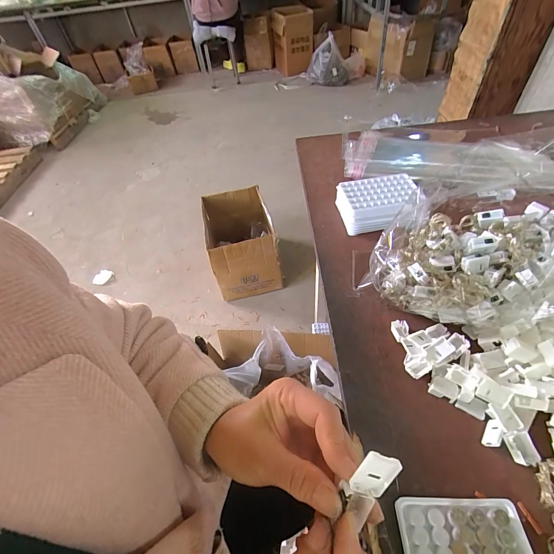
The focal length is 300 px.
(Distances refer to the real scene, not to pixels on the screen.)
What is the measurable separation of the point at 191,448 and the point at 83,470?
83 millimetres

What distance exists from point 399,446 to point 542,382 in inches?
6.17

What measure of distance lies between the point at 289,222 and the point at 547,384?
1.640m

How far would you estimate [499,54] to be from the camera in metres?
1.019

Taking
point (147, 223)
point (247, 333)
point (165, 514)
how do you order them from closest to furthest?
point (165, 514), point (247, 333), point (147, 223)

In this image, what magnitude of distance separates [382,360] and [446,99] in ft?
4.600

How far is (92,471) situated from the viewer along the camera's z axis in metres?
0.179

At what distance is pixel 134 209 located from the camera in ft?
6.118

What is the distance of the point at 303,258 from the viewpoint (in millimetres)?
1414

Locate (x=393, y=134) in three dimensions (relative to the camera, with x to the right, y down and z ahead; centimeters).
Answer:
(26.5, -32.4, 66.9)

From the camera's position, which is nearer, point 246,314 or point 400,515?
point 400,515

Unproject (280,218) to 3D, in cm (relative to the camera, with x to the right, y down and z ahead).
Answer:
(2.2, -38.0, 191.5)

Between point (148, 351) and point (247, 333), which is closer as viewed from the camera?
point (148, 351)

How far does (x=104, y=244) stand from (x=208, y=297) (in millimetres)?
834

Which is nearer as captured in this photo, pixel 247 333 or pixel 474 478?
pixel 474 478

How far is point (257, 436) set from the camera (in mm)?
211

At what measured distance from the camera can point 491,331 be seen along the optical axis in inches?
13.36

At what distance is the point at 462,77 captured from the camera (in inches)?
46.02

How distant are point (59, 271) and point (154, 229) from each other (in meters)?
1.572

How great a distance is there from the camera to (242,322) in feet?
4.150

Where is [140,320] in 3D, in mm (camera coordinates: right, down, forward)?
(-159, 50, 347)

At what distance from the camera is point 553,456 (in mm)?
273

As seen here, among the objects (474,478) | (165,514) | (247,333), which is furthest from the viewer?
(247,333)
